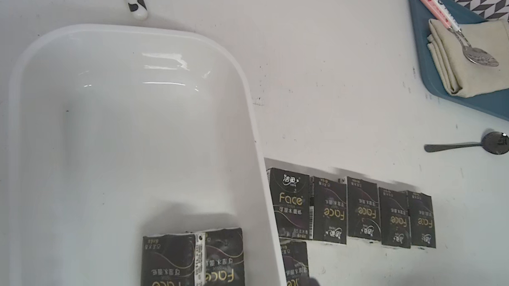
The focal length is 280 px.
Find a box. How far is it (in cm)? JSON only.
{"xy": [126, 29], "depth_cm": 22.2}
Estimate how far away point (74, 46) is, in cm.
21.4
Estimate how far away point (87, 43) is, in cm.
21.6
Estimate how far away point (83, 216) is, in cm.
22.9
